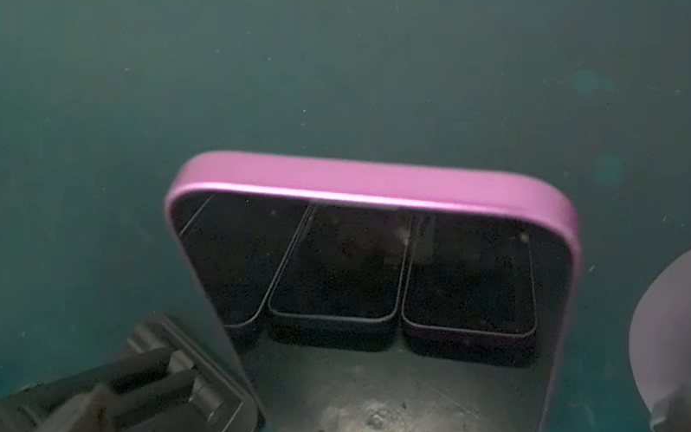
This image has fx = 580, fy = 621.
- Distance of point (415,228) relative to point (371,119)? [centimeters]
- The distance of point (371,119) from point (415,228) is about 20.5 centimeters.
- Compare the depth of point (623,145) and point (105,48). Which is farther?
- Seen from the camera, of point (623,145) and point (105,48) the further one is point (105,48).
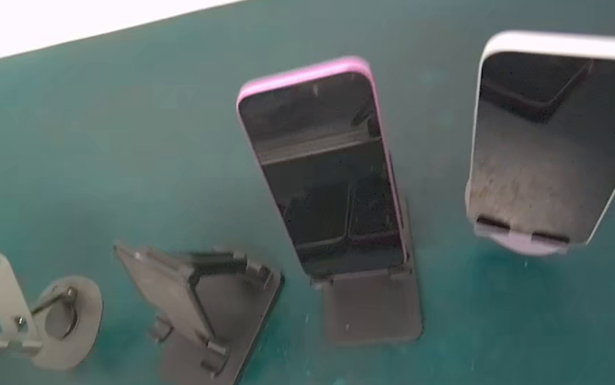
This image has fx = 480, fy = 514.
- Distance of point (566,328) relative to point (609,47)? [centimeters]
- The distance of point (609,47) from point (566,328) is about 18.6 centimeters.
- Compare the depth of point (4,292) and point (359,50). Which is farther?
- Seen from the camera, of point (4,292) and point (359,50) the further one is point (359,50).
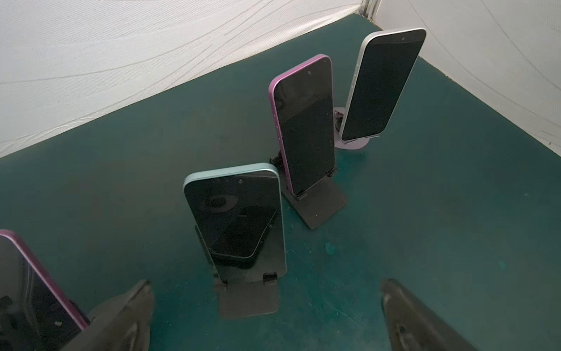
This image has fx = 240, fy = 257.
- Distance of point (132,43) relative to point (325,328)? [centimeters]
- The distance of point (325,328) from point (132,43) is about 47.2 centimeters.
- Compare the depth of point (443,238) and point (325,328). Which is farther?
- Seen from the camera, of point (443,238) and point (325,328) the further one is point (443,238).
